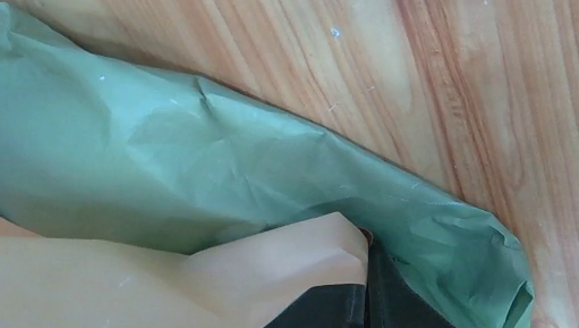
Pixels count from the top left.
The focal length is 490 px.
| est. distance the tan sheet @ (54, 284) to the spot at (128, 120) | 52 millimeters |
| est. distance the spot at (546, 266) to the spot at (152, 87) | 119 millimeters |
| est. distance the spot at (186, 28) to the spot at (203, 5) | 10 millimeters |
